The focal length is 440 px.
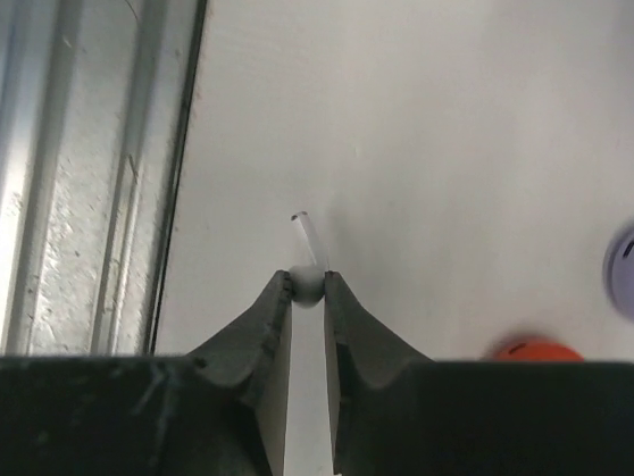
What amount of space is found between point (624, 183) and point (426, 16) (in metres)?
0.11

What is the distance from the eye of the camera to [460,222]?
18.2 cm

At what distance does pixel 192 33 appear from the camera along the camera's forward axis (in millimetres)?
162

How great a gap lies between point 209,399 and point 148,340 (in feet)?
0.45

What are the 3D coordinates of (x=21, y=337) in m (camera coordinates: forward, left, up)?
(0.159, 0.108, -0.036)

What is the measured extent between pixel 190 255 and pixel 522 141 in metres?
0.14

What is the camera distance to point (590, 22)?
185mm

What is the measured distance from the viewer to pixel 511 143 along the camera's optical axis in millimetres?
183

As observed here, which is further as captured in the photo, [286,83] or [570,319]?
[570,319]

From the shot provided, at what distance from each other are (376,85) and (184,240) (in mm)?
95

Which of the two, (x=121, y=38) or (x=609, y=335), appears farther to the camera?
(x=609, y=335)

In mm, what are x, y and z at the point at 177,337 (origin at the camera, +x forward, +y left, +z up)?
(168, 53, -38)

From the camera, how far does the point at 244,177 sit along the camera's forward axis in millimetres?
167

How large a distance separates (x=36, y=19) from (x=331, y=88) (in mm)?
109

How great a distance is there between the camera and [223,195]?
0.17 meters

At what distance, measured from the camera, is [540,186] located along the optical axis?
0.19 meters

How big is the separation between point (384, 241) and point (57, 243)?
0.12 metres

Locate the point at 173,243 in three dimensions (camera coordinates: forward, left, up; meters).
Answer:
(0.165, 0.054, -0.002)

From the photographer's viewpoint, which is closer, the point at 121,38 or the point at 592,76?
the point at 121,38

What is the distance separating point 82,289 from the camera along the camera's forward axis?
6.35 inches

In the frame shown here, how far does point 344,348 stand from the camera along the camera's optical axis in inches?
3.30
